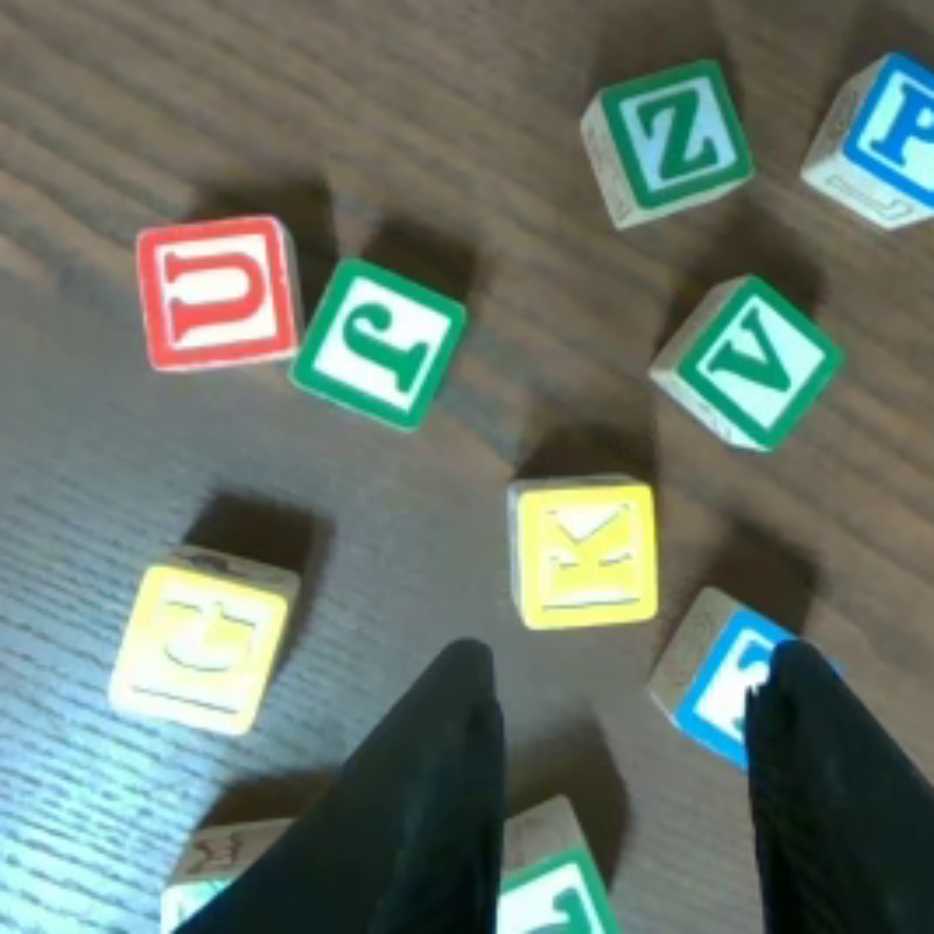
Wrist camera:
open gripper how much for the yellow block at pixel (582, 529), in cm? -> Side to side, the width of the yellow block at pixel (582, 529) is about 3.1 centimeters.
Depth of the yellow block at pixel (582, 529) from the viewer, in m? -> From where the picture was taken, the yellow block at pixel (582, 529) is about 0.252 meters away.
